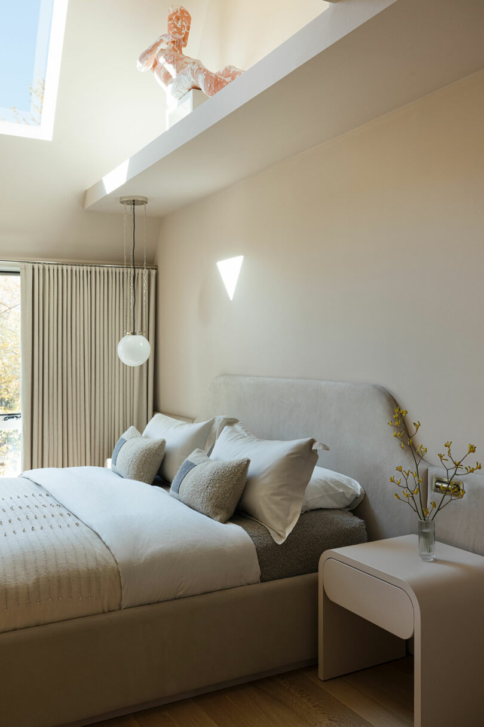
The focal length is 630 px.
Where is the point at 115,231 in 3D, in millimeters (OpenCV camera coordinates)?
(-975, -1016, 4867)

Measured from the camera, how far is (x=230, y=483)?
261cm

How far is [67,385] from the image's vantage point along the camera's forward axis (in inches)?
189

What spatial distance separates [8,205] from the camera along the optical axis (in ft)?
14.3

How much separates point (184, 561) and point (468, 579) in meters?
0.95

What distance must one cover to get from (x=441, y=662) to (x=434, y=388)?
0.97 metres

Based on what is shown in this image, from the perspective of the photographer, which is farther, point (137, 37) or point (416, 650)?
point (137, 37)

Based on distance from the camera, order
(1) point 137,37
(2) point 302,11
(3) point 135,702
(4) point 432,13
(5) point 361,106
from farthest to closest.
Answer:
(1) point 137,37, (2) point 302,11, (5) point 361,106, (3) point 135,702, (4) point 432,13

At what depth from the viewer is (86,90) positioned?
3.88 meters

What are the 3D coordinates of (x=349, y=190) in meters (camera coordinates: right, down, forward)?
(0.49, -0.79, 2.89)

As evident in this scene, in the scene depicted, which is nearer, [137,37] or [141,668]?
[141,668]

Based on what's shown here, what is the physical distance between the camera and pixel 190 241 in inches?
175

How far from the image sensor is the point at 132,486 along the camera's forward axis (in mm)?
3029

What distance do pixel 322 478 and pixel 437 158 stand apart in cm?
138

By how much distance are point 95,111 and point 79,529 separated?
9.04 feet

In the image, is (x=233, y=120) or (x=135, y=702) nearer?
(x=135, y=702)

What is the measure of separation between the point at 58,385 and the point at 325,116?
117 inches

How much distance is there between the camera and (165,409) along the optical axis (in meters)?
4.93

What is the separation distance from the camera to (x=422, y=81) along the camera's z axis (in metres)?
2.29

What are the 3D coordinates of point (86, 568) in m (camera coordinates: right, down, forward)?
(-0.52, 0.69, 2.11)

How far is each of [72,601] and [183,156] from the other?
2189mm

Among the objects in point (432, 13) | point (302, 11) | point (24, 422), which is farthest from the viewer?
point (24, 422)

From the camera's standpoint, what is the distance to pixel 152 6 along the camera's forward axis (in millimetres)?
3693
